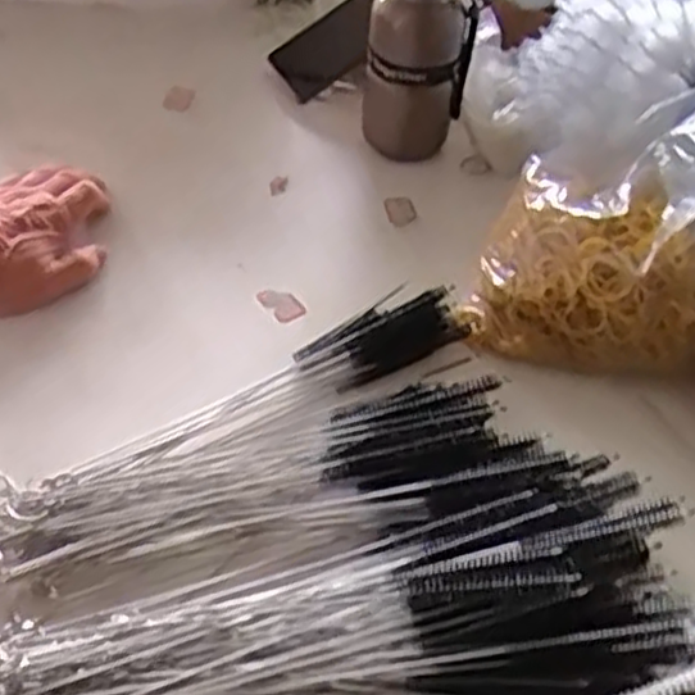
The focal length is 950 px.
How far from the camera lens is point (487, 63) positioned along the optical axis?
0.859 metres

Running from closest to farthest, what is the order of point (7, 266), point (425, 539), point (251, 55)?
1. point (425, 539)
2. point (7, 266)
3. point (251, 55)

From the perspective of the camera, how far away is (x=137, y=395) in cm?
65.0

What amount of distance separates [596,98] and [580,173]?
67 mm

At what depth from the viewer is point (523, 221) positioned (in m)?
0.704

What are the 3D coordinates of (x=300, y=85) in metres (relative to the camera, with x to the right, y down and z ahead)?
(-0.044, -0.248, 0.909)

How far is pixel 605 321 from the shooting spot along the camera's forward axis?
0.647 meters

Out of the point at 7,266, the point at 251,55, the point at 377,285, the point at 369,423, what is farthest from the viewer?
the point at 251,55

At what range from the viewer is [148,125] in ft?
3.240

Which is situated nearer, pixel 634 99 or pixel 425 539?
pixel 425 539

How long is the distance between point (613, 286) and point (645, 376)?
0.068m

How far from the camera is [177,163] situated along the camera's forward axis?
966 millimetres

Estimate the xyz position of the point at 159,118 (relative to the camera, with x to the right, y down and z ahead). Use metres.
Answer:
(-0.191, -0.233, 0.981)

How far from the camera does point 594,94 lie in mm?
744

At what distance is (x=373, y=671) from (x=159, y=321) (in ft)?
1.127

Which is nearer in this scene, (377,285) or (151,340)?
(151,340)

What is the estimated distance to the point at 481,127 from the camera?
0.855m

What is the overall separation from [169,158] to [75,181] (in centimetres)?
25.4

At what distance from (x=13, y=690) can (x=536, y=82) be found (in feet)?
2.069

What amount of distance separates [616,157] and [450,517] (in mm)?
325

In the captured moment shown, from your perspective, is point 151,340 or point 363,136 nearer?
point 151,340

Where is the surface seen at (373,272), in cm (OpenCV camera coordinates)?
(2.4, -6.7, 86.0)

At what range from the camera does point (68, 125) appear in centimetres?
101.9
